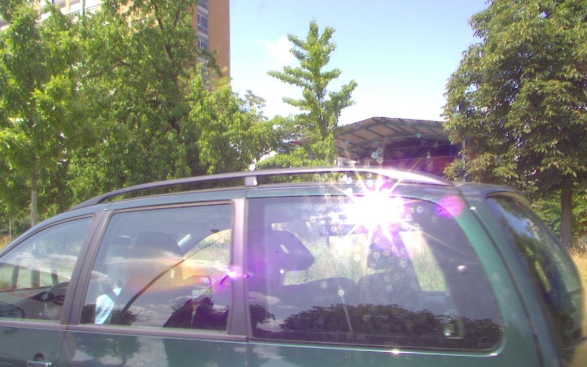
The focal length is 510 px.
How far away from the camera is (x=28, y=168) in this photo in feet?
28.0

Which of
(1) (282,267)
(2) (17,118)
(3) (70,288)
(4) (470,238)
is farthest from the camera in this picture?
(2) (17,118)

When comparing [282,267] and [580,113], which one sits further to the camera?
[580,113]

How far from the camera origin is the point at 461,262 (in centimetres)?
156

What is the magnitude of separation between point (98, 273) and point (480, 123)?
14.9 meters

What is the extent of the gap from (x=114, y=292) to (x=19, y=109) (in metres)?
6.88

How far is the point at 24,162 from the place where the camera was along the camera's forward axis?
837 centimetres

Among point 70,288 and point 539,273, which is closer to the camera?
point 539,273

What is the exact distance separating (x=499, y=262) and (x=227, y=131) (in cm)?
1836

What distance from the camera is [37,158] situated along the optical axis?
898cm

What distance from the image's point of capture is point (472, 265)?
4.87 ft

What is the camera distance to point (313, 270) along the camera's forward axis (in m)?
1.99

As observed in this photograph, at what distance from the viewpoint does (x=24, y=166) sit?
834cm

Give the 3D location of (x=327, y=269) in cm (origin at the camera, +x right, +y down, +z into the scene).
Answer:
(13, 32, 197)

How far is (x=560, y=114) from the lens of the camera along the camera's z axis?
521 inches

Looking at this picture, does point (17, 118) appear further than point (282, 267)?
Yes

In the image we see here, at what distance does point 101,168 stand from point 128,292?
2025cm

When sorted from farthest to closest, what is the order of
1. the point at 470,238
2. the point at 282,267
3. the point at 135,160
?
the point at 135,160
the point at 282,267
the point at 470,238

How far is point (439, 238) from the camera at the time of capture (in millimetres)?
1583

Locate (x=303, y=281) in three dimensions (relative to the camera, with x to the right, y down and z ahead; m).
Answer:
(0.04, 0.40, 2.14)

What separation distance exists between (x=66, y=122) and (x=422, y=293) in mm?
7113

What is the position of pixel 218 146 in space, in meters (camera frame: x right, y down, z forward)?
(-2.87, -1.31, 19.78)

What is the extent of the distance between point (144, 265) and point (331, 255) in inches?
59.7
